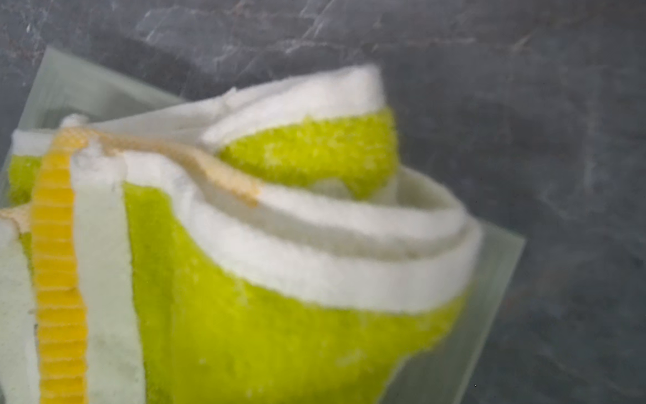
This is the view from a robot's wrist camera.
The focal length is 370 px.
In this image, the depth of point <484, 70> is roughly 112mm.
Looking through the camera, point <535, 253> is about 109mm away.
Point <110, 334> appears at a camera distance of 83mm.
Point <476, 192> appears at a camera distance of 111mm.
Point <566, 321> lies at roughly 108mm from the camera.
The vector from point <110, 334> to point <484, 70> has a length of 118mm.
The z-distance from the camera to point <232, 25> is 120mm.
